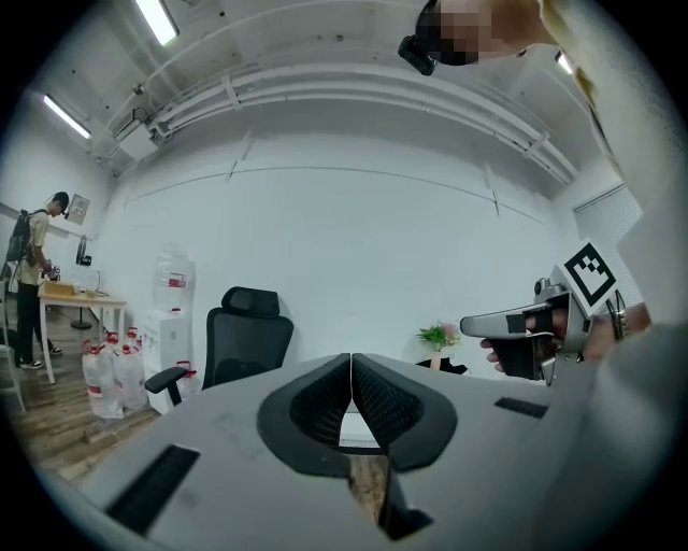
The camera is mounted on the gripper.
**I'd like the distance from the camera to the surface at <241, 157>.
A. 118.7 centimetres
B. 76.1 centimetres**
A

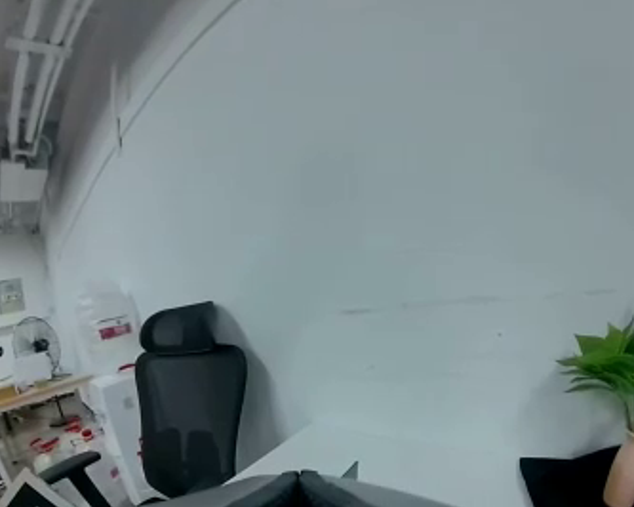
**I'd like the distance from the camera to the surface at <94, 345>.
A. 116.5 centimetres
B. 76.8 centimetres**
A

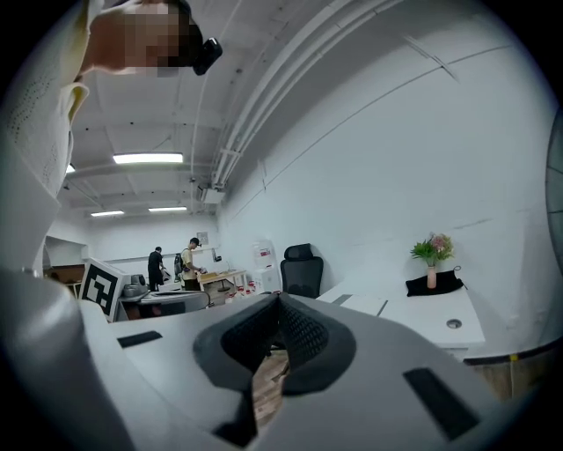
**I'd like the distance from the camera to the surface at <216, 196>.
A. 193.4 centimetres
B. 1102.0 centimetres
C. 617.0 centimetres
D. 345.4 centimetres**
D

